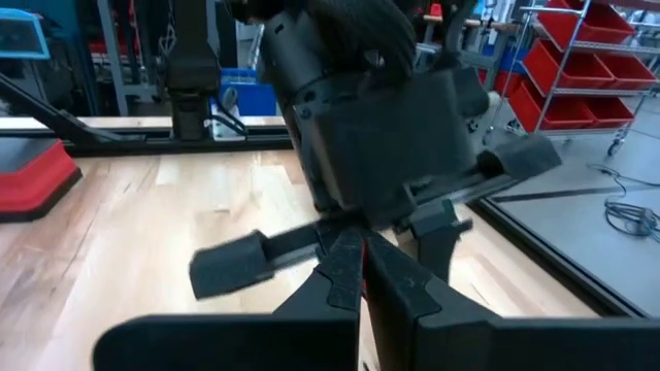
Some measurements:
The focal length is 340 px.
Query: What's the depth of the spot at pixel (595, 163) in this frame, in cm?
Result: 286.6 cm.
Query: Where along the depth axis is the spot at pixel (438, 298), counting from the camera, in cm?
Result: 6.4 cm.
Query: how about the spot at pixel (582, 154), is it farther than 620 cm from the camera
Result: No.
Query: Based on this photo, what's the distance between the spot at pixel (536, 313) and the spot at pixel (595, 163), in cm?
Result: 333.0 cm.
